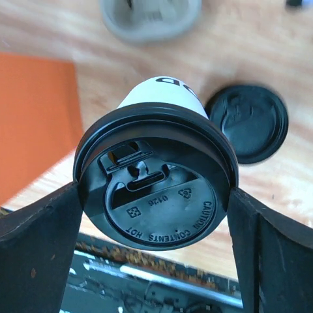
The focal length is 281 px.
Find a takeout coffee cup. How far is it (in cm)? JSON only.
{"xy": [162, 91], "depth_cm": 17.3}
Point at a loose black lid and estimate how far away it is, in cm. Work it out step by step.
Pixel: (249, 122)
Opposite edges: (229, 85), (274, 152)
Size in the image = √((274 - 229)² + (152 - 85)²) = 81 px
Physical size ≈ 9.4 cm
Depth = focal length × physical size / size in the image = 281 × 9.4 / 81 = 32.6 cm
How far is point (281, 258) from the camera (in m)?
0.07
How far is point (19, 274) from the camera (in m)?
0.08
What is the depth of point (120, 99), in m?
0.38
